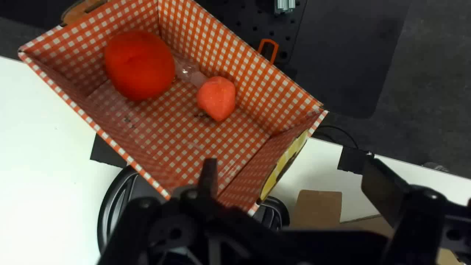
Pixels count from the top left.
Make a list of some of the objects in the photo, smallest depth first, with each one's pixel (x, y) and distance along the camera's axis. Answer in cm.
red strawberry: [216, 96], 32.8 cm
brown cardboard piece: [312, 209], 34.3 cm
red checkered box: [166, 138], 34.4 cm

